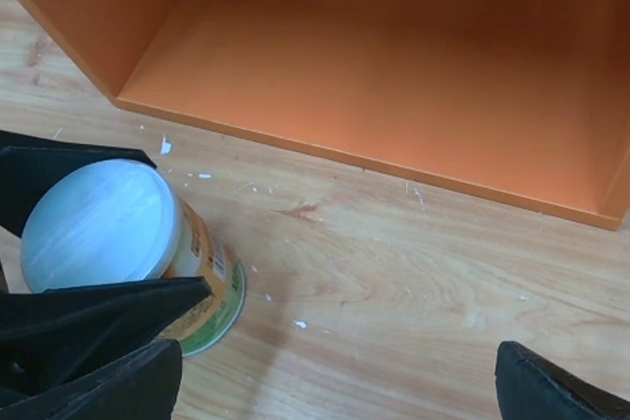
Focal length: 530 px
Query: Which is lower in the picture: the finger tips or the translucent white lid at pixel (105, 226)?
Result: the finger tips
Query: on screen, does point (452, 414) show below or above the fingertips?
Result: below
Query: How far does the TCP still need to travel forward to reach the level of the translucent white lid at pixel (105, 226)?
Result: 9 centimetres
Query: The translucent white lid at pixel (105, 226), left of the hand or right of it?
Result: left
